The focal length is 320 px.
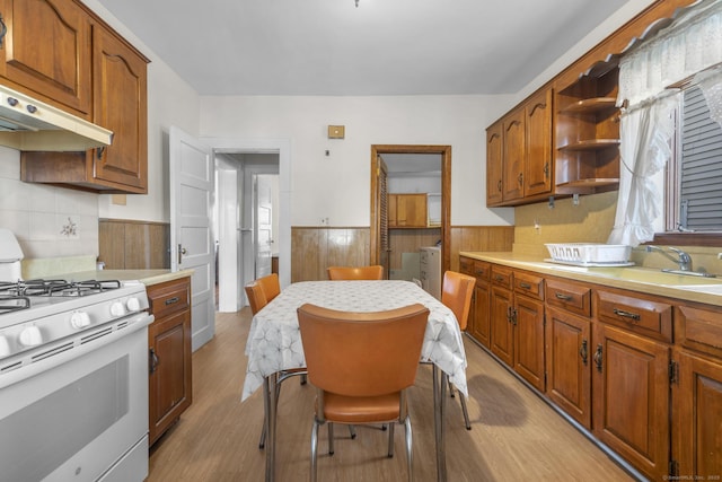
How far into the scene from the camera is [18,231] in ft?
5.30

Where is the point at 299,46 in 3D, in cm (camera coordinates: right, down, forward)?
(-52, -163, 268)

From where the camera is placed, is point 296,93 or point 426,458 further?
point 296,93

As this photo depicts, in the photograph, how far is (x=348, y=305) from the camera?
150 cm

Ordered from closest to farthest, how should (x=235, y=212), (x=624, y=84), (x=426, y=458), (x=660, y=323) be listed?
1. (x=660, y=323)
2. (x=426, y=458)
3. (x=624, y=84)
4. (x=235, y=212)

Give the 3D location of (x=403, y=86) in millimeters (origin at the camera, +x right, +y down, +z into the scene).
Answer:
(448, -1637, 3383)

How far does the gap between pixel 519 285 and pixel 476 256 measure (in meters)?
0.75

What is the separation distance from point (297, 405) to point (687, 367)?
2.00 meters

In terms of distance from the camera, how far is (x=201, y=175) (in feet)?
10.6

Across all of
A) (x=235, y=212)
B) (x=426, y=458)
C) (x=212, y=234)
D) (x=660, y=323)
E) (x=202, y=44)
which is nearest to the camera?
(x=660, y=323)

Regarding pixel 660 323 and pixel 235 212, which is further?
pixel 235 212

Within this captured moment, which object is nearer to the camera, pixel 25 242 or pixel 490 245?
pixel 25 242

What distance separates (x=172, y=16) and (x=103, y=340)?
2.32 m

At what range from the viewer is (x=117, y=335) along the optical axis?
1.25 m

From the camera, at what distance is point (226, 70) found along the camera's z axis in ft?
10.1

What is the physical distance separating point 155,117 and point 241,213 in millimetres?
1981

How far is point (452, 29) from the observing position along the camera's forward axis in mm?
2436

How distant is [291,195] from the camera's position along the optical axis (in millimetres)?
3619

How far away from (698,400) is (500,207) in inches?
106

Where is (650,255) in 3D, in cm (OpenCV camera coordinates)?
(182, 9, 201)

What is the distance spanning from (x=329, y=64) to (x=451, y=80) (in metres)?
1.25

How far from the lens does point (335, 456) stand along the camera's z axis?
1.63m

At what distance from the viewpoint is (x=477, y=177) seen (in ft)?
12.1
